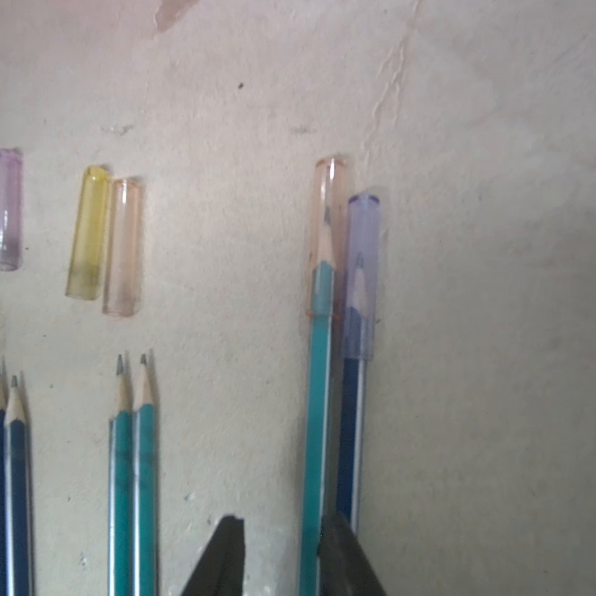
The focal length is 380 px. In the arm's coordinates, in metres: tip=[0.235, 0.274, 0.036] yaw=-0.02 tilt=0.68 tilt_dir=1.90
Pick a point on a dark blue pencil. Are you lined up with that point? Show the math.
Dark blue pencil: pixel (352, 436)
Where the gripper would land if lowered straight down: (303, 518)
Offset right in the image ≈ 0.016 m
Offset up in the image ≈ 0.022 m
Image right, in the arm's axes = (cos(yaw), sin(yaw)) = (cos(-0.02), sin(-0.02)) = (1.000, -0.020)
Image up, in the arm's axes = (-sin(yaw), cos(yaw)) = (0.020, 1.000)
Move = offset right * image right + offset up * image up = 0.016 * (1.000, -0.020) + 0.022 * (0.020, 1.000) = (0.016, 0.022) m
Goal = tip + move = (0.235, 0.274) + (0.016, 0.022) = (0.251, 0.296) m
Length of the move = sqrt(0.016^2 + 0.022^2) = 0.027 m
Lined up (within 0.02 m)? 0.027 >= 0.02, so no
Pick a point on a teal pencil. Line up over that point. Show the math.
Teal pencil: pixel (318, 402)
Where the gripper would land if lowered straight down: (303, 518)
Offset right in the image ≈ 0.005 m
Offset up in the image ≈ 0.032 m
Image right, in the arm's axes = (cos(yaw), sin(yaw)) = (cos(-0.02), sin(-0.02)) = (1.000, -0.020)
Image up, in the arm's axes = (-sin(yaw), cos(yaw)) = (0.020, 1.000)
Move = offset right * image right + offset up * image up = 0.005 * (1.000, -0.020) + 0.032 * (0.020, 1.000) = (0.006, 0.032) m
Goal = tip + move = (0.235, 0.274) + (0.006, 0.032) = (0.241, 0.306) m
Length of the move = sqrt(0.006^2 + 0.032^2) = 0.033 m
Lined up before moving (within 0.02 m)? 0.033 >= 0.02, so no
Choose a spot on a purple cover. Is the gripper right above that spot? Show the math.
Purple cover: pixel (363, 272)
Where the gripper would land if lowered straight down: (303, 518)
Offset right in the image ≈ 0.021 m
Offset up in the image ≈ 0.069 m
Image right, in the arm's axes = (cos(yaw), sin(yaw)) = (cos(-0.02), sin(-0.02)) = (1.000, -0.020)
Image up, in the arm's axes = (-sin(yaw), cos(yaw)) = (0.020, 1.000)
Move = offset right * image right + offset up * image up = 0.021 * (1.000, -0.020) + 0.069 * (0.020, 1.000) = (0.022, 0.069) m
Goal = tip + move = (0.235, 0.274) + (0.022, 0.069) = (0.257, 0.343) m
Length of the move = sqrt(0.022^2 + 0.069^2) = 0.072 m
Lined up (within 0.02 m)? 0.072 >= 0.02, so no
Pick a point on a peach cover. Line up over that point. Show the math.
Peach cover: pixel (330, 224)
Where the gripper would land if lowered straight down: (303, 518)
Offset right in the image ≈ 0.009 m
Offset up in the image ≈ 0.086 m
Image right, in the arm's axes = (cos(yaw), sin(yaw)) = (cos(-0.02), sin(-0.02)) = (1.000, -0.020)
Image up, in the arm's axes = (-sin(yaw), cos(yaw)) = (0.020, 1.000)
Move = offset right * image right + offset up * image up = 0.009 * (1.000, -0.020) + 0.086 * (0.020, 1.000) = (0.011, 0.086) m
Goal = tip + move = (0.235, 0.274) + (0.011, 0.086) = (0.246, 0.360) m
Length of the move = sqrt(0.011^2 + 0.086^2) = 0.087 m
Lined up before moving (within 0.02 m)? 0.087 >= 0.02, so no
